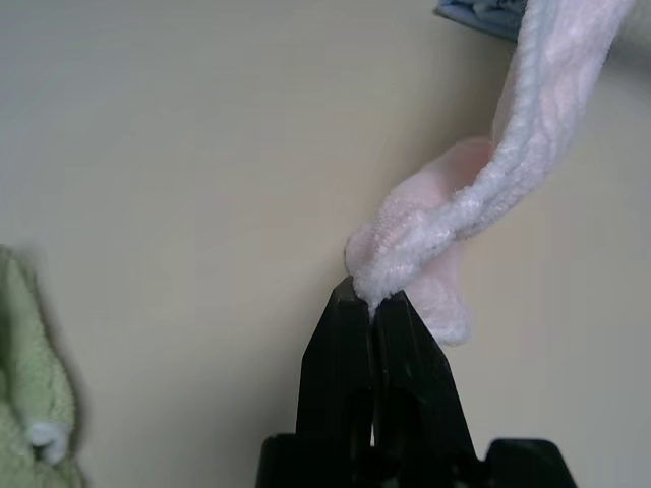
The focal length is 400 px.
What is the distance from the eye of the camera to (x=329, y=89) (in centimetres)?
36.7

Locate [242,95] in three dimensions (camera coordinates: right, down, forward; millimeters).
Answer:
(-76, -139, 360)

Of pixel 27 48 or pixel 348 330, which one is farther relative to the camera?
pixel 27 48

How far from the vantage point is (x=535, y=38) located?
0.412 ft

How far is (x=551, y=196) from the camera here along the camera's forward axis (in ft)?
0.950

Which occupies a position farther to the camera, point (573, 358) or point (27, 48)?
point (27, 48)

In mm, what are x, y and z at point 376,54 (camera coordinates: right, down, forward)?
(52, -200, 408)

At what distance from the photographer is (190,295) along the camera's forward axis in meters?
0.237

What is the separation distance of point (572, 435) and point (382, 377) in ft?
0.563

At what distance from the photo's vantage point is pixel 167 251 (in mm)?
256

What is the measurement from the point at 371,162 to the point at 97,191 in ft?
0.666

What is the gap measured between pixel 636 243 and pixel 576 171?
0.234ft

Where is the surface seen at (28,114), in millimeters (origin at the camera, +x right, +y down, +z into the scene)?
(-256, -116, 341)

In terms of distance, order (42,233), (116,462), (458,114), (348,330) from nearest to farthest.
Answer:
1. (348,330)
2. (116,462)
3. (42,233)
4. (458,114)

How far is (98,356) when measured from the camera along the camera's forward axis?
21.4 cm

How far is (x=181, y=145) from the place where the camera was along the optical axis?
12.50 inches

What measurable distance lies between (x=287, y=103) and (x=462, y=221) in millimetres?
285

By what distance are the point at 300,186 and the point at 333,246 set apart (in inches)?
2.32

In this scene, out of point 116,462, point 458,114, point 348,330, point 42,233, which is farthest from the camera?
point 458,114

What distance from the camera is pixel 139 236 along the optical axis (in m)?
0.263

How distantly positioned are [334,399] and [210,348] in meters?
0.161

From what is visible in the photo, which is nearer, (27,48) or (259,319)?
(259,319)

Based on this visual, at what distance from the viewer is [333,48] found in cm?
41.4
